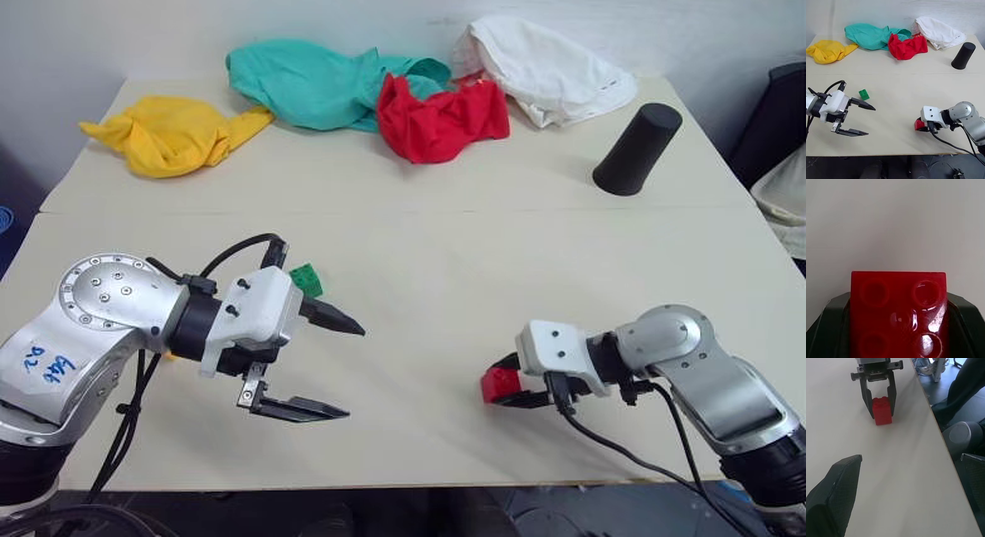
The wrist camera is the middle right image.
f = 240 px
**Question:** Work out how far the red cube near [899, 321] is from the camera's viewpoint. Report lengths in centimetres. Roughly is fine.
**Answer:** approx. 7 centimetres

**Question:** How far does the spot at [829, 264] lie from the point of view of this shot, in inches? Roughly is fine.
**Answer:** approx. 4 inches

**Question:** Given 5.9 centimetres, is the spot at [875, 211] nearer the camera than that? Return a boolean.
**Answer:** false

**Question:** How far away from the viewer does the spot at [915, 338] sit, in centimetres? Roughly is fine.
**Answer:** approx. 7 centimetres

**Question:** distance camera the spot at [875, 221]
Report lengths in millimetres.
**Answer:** approx. 126 millimetres

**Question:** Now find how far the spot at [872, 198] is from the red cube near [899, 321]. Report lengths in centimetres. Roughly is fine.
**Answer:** approx. 8 centimetres

